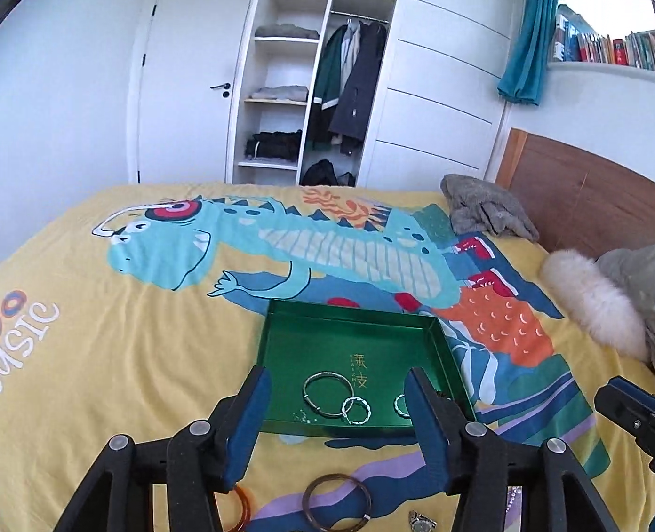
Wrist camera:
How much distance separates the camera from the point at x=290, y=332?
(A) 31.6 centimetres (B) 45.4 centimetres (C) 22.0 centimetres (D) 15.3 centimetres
B
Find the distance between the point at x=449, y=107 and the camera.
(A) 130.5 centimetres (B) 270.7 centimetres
A
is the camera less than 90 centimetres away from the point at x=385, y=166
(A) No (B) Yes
A
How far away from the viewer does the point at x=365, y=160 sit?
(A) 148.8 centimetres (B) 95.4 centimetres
A
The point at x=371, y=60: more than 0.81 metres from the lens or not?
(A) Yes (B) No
A
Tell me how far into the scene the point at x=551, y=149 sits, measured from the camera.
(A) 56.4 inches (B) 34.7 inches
B
